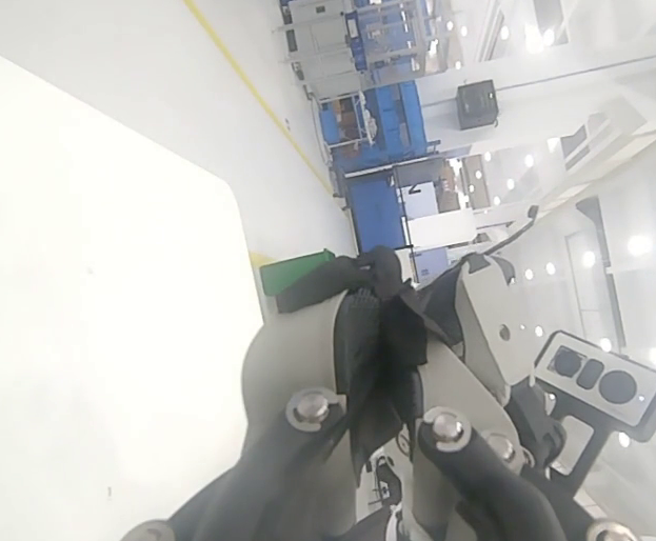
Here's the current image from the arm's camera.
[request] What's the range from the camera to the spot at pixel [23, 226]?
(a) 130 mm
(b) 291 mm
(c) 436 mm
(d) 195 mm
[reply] c
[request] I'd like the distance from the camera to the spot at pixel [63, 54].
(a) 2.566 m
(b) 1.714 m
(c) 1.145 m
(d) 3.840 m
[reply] b
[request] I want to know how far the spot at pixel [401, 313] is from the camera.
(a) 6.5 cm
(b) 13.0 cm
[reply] b
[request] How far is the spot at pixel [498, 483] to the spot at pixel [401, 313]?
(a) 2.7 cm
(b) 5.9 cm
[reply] b
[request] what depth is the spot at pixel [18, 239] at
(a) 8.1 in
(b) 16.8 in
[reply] b
